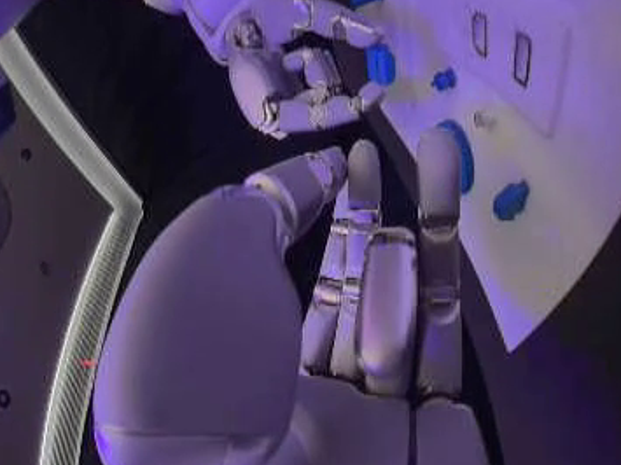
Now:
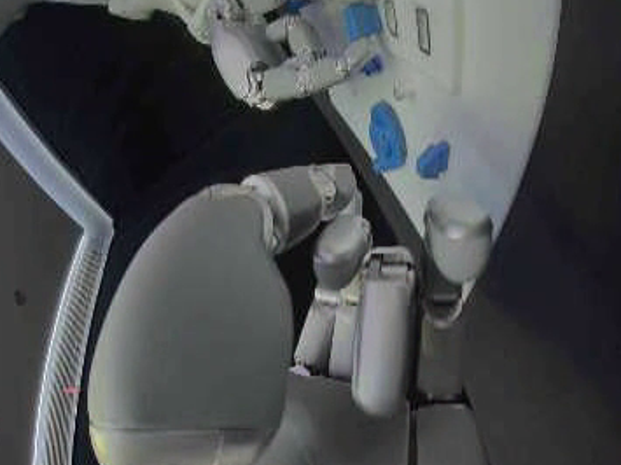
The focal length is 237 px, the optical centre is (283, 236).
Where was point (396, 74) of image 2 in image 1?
[476, 97]
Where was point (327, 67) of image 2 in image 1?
moved
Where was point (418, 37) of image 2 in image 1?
[514, 64]
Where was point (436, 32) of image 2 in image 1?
[537, 65]
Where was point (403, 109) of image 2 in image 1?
[478, 136]
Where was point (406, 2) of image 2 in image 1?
[505, 23]
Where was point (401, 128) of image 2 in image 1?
[471, 156]
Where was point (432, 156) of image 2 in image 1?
[511, 196]
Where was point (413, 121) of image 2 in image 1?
[490, 153]
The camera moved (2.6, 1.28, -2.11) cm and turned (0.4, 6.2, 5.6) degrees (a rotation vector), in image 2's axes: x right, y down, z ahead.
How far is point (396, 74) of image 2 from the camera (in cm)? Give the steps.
Same point in image 1: (476, 97)
Lens distortion: too large to triangulate
Depth: about 17.8 cm
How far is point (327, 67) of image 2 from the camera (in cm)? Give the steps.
Same point in image 1: it moved, so can't triangulate
Depth: about 17.5 cm
